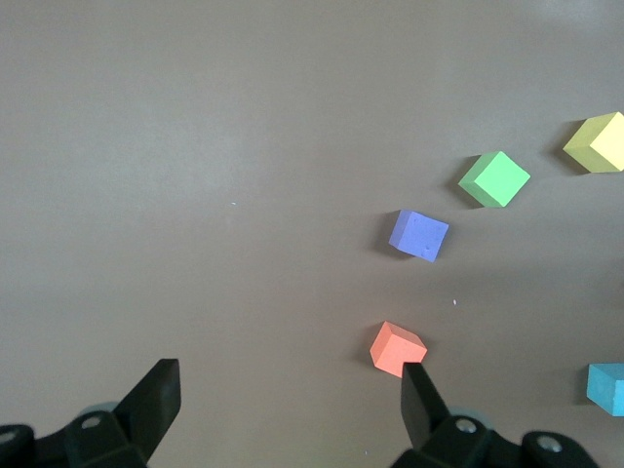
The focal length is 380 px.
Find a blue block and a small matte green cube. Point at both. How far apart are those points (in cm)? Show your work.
Blue block: pixel (419, 234), depth ≈ 55.7 cm
Small matte green cube: pixel (494, 179), depth ≈ 55.1 cm
Offset in the image plane ≈ 13.5 cm
Depth offset = 55.7 − 55.1 = 0.6 cm
Straight-line distance = √(offset in the image plane² + depth offset²) = √(13.5² + 0.6²) = 13.5 cm
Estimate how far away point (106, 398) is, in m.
0.656
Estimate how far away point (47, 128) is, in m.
0.596
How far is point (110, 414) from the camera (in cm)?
10.6
